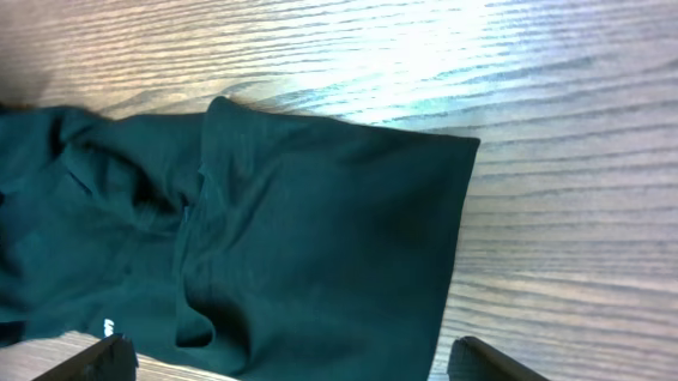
Is the black cloth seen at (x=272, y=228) left or right of the gripper, and by how much? Answer: Left by 1.3 cm.
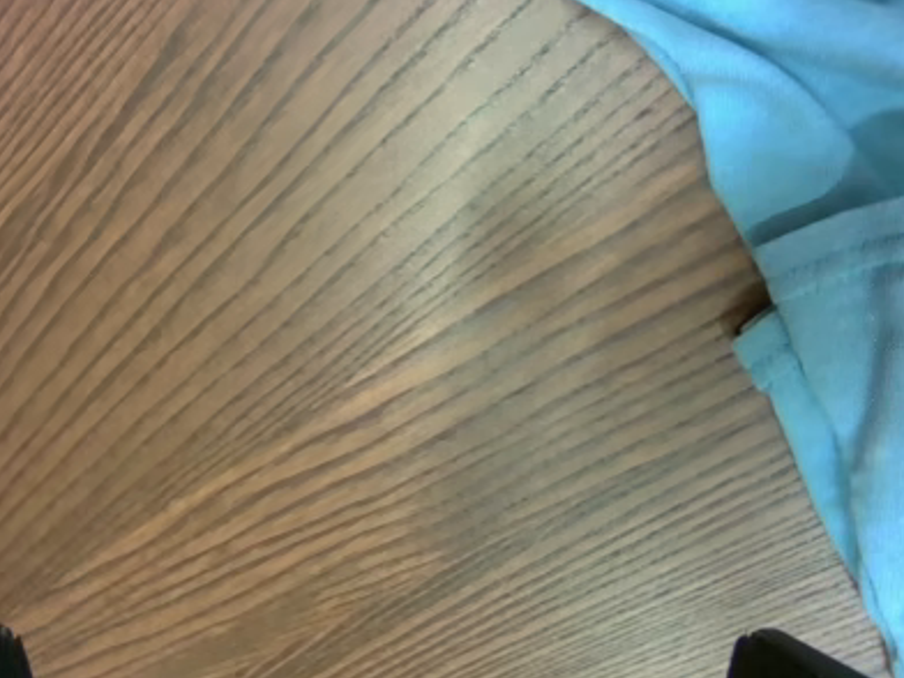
Is the blue hem seen at (x=902, y=231) left or right of the gripper, and by how much? Answer: Right by 12.1 cm.
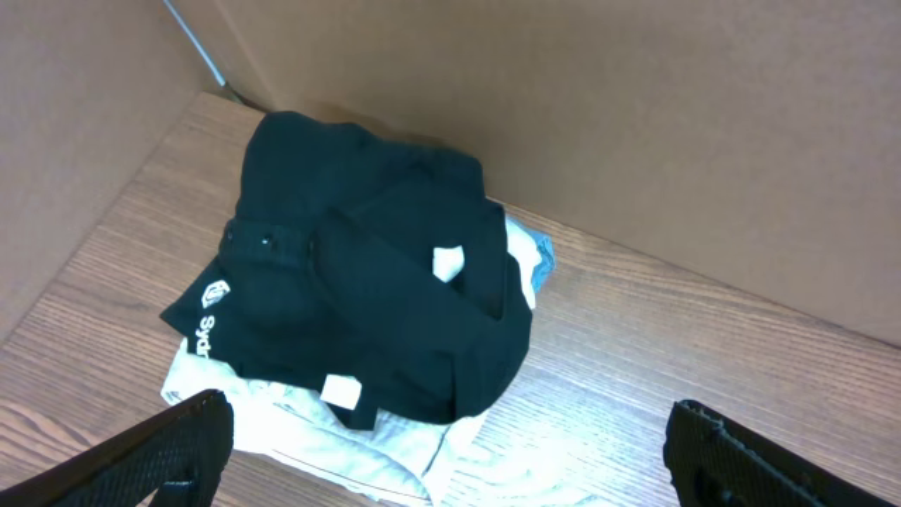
Is the black garment seen at (x=366, y=282) left or right of the gripper, and by how much? Answer: Left by 5.9 cm.
